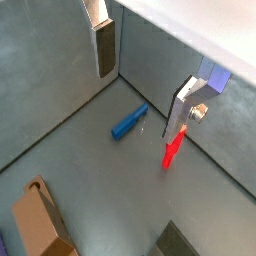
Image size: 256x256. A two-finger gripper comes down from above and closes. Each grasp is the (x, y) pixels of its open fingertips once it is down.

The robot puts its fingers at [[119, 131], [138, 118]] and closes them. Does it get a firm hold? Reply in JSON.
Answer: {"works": false, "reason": "too_narrow"}

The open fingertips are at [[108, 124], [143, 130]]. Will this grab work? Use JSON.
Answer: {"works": true}

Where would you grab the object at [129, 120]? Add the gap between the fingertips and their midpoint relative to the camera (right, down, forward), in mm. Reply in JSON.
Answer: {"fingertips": [[118, 120], [139, 128]], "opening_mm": 52, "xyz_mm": [9, -7, 362]}

